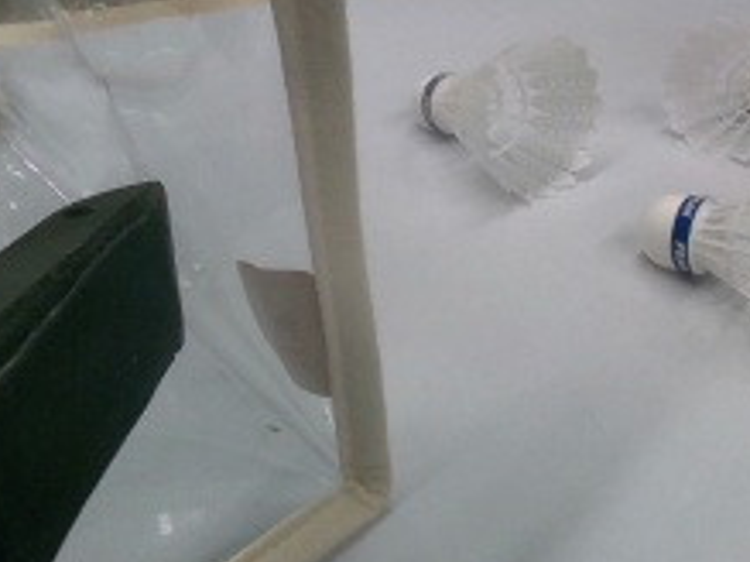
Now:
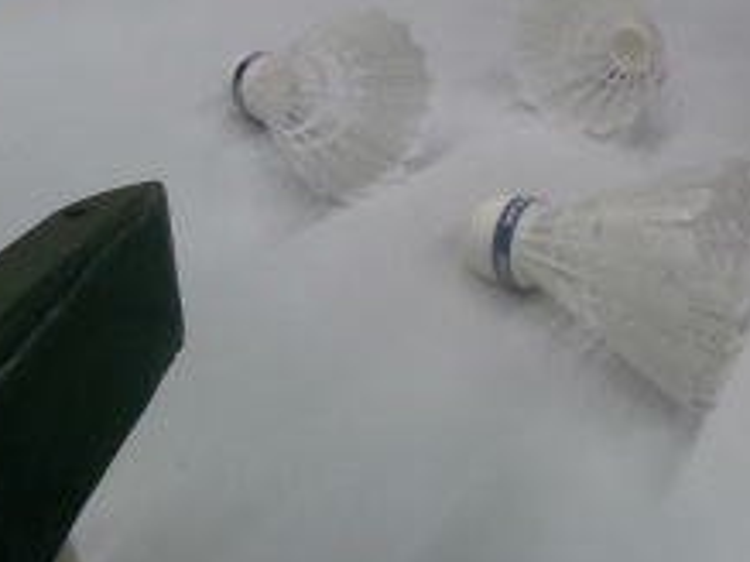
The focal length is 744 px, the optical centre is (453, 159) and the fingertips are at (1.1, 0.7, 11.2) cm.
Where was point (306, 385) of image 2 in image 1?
[512, 341]
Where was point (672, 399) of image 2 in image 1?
out of view
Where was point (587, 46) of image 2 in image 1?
[727, 85]
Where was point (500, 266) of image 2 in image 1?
[678, 253]
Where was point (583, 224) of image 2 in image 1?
out of view
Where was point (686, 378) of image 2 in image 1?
out of view
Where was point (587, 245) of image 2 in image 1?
out of view
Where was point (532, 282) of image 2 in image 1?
[706, 269]
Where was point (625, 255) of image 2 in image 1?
out of view
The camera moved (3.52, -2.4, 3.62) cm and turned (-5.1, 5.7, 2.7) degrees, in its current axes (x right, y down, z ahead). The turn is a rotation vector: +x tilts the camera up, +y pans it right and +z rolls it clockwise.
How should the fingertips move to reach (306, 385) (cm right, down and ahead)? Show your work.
Match in image 1: (512, 341)
Lens distortion: small
Without the rotation = (512, 341) rotated by (5.1, -5.7, -2.7) degrees = (444, 270)
Disparity in x = 444 - 306 = 138 px
Pixels from centre = 444 - 453 = -9 px
Depth = (focal length * move right - pixels from centre * move ahead) / disparity = (744 * 3.52 - (-9) * 3.62) / 138 = (2618.88 - (-32.58)) / 138 = 2651.46 / 138 = 19.2 cm
Right of the camera = (x - centre x) * depth / focal length = (306 - 453) * 19.2 / 744 = -3.8 cm
Down from the camera = (y - centre y) * depth / focal length = (385 - 159) * 19.2 / 744 = 5.8 cm
From the fingertips = (right, down, depth) - fingertips = (-3.8, 5.8, 19.2) - (1.1, 0.7, 11.2) = (-4.9, 5.1, 8.0) cm
Would closing now pinch that exact spot? no
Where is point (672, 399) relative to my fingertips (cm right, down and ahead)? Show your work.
Match in image 1: out of view, so can't triangulate
Estimated depth: about 17.7 cm
Right of the camera = (x - centre x) * depth / focal length = (672 - 453) * 17.7 / 744 = 5.2 cm
Down from the camera = (y - centre y) * depth / focal length = (399 - 159) * 17.7 / 744 = 5.7 cm
From the fingertips = (right, down, depth) - fingertips = (5.2, 5.7, 17.7) - (1.1, 0.7, 11.2) = (4.1, 5.0, 6.5) cm
Would closing now pinch that exact spot? no
